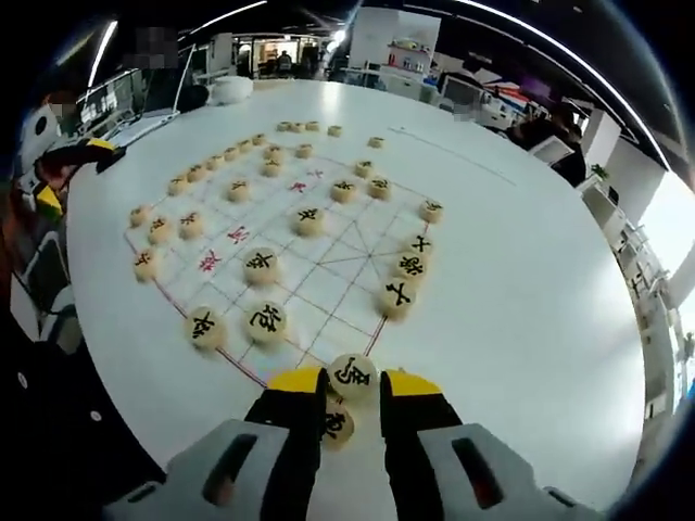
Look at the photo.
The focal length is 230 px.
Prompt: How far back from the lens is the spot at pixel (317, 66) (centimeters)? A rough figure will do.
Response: About 370 cm.

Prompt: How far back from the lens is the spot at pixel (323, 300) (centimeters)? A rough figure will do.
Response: About 15 cm.

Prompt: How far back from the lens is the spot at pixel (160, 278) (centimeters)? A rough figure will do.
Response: About 14 cm.

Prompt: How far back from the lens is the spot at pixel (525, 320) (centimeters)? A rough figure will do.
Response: About 16 cm.

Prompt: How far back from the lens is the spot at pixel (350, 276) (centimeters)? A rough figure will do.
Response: About 17 cm.

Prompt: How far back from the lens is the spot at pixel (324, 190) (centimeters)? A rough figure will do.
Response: About 24 cm.

